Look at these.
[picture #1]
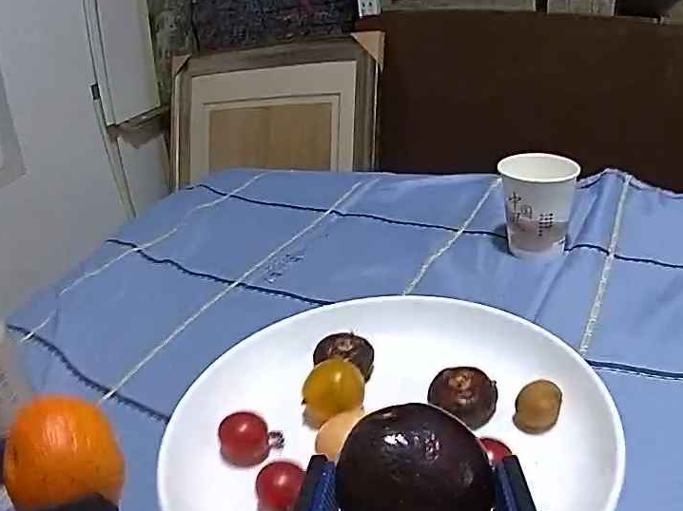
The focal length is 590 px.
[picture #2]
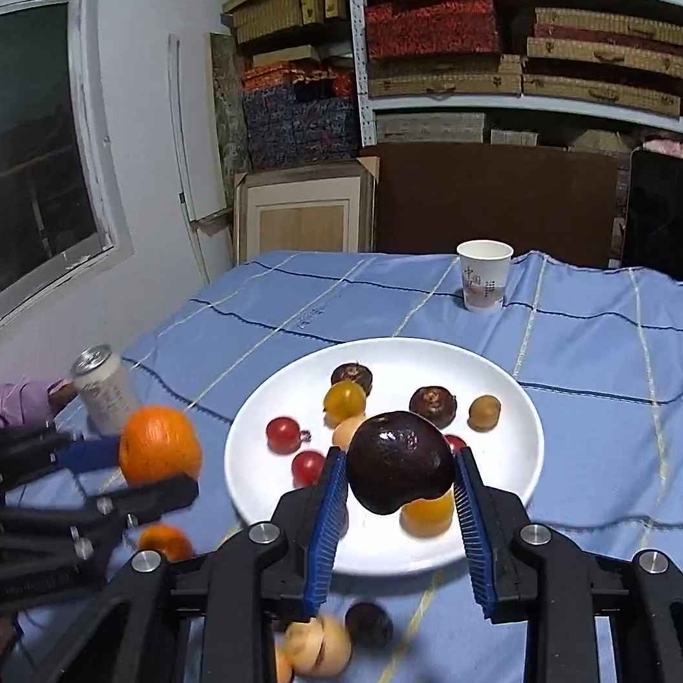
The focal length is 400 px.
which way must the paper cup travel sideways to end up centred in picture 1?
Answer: left
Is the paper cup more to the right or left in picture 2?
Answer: right
